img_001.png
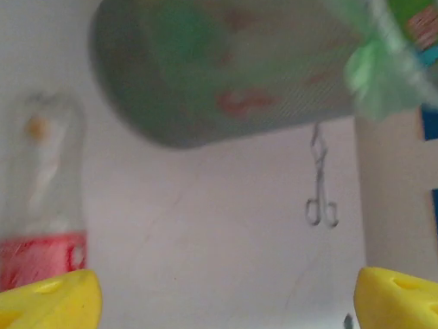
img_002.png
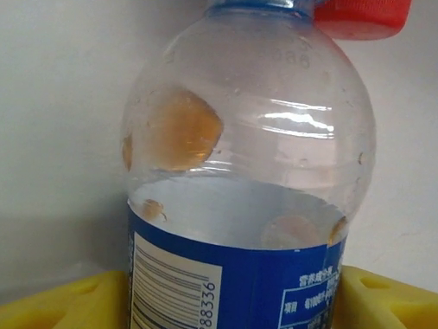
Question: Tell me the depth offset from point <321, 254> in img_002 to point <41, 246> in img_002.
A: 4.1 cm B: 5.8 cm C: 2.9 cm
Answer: C

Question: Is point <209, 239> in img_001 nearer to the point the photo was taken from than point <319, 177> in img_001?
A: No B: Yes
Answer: B

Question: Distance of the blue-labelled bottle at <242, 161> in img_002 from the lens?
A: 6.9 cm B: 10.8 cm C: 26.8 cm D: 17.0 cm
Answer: A

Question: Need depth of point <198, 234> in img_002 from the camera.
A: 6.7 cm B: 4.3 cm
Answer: A

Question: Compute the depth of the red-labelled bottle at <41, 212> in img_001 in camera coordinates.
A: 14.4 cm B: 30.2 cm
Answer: B

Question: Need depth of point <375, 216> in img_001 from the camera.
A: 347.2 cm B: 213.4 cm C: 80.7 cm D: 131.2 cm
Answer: C

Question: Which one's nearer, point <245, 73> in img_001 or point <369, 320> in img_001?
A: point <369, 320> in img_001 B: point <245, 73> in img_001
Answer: A

